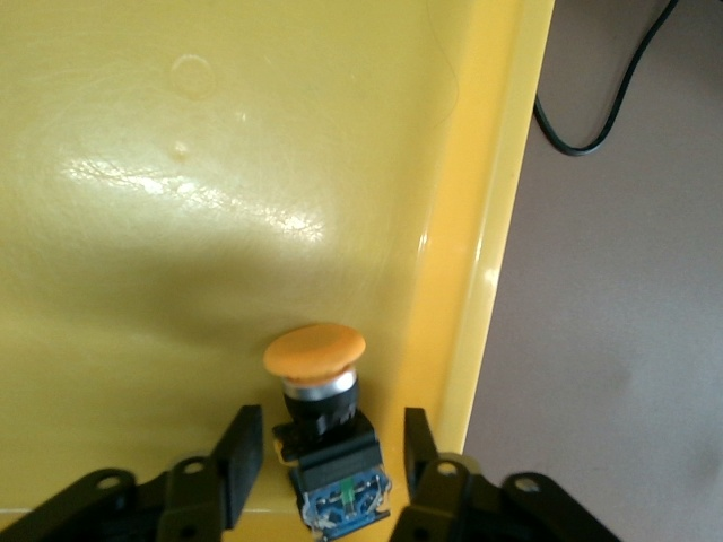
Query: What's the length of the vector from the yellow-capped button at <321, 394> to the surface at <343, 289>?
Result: 0.048 meters
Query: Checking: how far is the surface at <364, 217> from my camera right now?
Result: 0.191 meters
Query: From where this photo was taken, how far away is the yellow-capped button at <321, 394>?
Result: 0.161 meters
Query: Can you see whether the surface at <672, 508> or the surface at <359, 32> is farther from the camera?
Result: the surface at <672, 508>
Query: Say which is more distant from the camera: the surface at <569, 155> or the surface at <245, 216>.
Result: the surface at <569, 155>
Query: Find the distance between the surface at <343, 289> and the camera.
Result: 0.191 meters
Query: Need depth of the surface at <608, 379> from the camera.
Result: 0.246 meters
